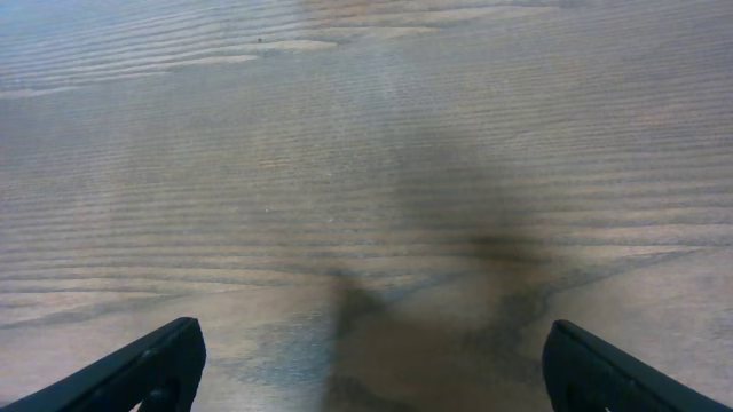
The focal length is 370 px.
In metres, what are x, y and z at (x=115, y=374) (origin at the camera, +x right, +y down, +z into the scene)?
(-0.045, 0.030, 0.065)

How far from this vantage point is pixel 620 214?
0.593 feet

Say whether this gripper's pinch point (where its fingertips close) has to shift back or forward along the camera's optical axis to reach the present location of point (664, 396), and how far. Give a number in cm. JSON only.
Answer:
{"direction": "back", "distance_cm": 3.7}

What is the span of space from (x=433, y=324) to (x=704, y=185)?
15.0 centimetres

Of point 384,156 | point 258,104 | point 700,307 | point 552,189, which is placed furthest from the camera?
point 258,104

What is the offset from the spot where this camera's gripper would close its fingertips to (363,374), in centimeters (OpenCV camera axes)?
(-0.2, 4.2, 7.1)

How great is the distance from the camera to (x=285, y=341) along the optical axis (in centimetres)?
17.9

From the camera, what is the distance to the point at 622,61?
0.225 metres

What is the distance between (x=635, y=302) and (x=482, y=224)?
0.073m

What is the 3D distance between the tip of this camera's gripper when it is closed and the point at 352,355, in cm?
8.4

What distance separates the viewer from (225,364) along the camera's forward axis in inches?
7.01

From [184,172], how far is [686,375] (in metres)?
0.278

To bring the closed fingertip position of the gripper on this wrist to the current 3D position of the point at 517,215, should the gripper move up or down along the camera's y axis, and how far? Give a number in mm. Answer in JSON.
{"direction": "up", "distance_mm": 29}

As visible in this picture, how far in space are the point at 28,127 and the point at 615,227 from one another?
41.0 centimetres

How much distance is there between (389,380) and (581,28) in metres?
0.248

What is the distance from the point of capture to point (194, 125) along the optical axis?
0.852 ft

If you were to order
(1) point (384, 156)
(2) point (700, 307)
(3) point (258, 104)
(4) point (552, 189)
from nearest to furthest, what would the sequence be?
(2) point (700, 307), (4) point (552, 189), (1) point (384, 156), (3) point (258, 104)

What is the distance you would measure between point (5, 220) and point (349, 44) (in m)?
0.265

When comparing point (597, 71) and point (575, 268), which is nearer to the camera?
point (575, 268)

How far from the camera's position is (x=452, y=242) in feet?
0.619

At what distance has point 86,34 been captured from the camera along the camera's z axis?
339mm

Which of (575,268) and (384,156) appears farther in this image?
(384,156)

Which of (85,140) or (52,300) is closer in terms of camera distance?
(52,300)

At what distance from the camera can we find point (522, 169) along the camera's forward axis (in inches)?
7.93

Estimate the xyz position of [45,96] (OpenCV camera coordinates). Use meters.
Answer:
(-0.269, -0.091, 0.305)

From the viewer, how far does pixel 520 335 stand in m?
0.163

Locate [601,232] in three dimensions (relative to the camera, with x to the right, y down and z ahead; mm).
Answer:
(112, 13, 178)
